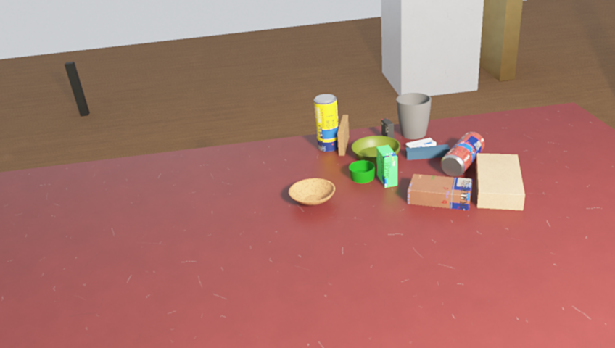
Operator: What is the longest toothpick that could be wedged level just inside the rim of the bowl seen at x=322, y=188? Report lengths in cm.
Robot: About 9 cm.
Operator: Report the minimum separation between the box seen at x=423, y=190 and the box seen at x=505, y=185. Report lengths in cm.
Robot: About 1 cm.
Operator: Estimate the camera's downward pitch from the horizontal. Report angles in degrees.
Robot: About 29 deg.
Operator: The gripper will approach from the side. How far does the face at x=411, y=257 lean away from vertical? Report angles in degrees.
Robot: About 90 deg.
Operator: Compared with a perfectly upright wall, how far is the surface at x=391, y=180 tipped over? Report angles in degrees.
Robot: About 0 deg.
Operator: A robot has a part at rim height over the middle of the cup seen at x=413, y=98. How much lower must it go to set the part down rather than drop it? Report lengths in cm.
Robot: About 9 cm.
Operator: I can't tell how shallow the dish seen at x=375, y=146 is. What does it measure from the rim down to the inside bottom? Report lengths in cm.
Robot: About 2 cm.
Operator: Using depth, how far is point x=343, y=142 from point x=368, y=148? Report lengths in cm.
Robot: About 7 cm.
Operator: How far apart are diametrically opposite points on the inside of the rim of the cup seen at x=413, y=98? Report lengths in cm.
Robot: About 8 cm.
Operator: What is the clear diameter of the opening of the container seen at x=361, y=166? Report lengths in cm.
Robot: About 5 cm.
